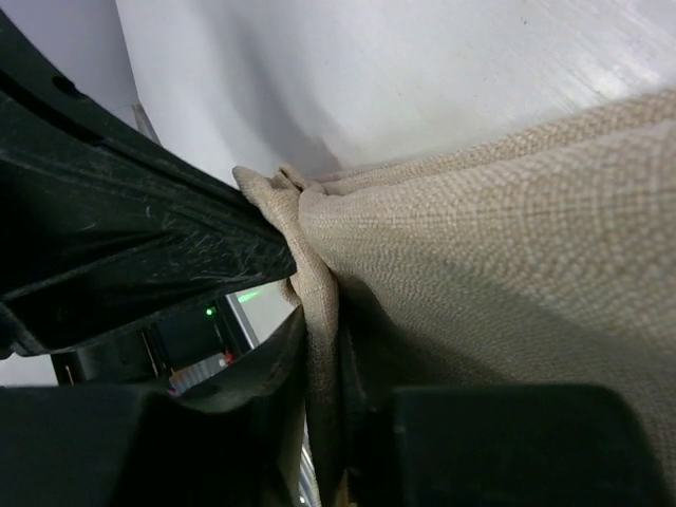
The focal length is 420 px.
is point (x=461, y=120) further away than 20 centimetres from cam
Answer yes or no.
no
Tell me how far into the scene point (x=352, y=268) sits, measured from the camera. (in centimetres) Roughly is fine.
Depth: 11 centimetres.
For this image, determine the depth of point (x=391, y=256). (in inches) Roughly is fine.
Roughly 4 inches from the viewpoint.
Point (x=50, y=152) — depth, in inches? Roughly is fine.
The depth is 4 inches.
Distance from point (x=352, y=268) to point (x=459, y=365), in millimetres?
Roughly 35 millimetres.
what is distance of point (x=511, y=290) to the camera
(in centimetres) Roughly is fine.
Maybe 7 centimetres.
